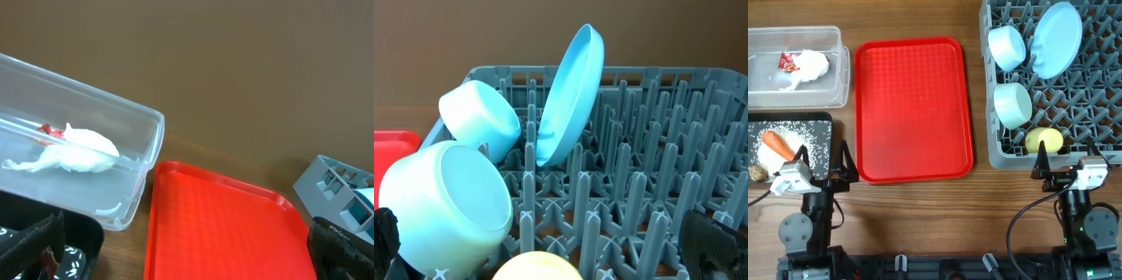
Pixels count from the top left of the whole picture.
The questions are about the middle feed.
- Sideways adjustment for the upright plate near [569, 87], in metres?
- right: 0.043 m
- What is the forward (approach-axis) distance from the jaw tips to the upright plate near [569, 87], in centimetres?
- approx. 34.1 cm
